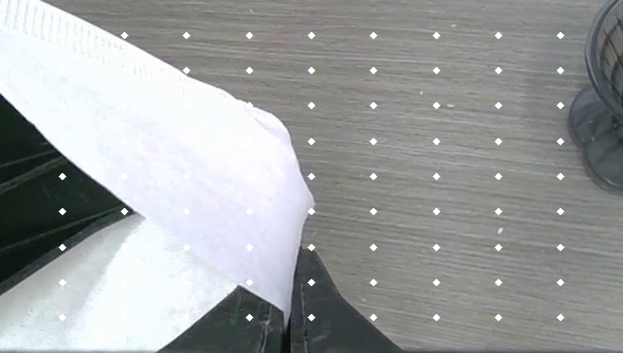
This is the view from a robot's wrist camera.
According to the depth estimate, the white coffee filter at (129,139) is 4.8 inches from the camera.
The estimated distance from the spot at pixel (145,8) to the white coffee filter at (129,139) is 15.8 inches.
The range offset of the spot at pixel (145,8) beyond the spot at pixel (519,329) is 6.3 inches.
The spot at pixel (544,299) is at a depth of 13.1 inches.
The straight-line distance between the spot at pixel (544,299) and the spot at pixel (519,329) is 0.9 inches.
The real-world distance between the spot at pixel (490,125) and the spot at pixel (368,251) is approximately 4.5 inches.
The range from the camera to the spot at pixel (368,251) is 14.4 inches.
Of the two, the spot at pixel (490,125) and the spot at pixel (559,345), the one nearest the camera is the spot at pixel (559,345).
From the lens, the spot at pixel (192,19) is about 18.6 inches away.
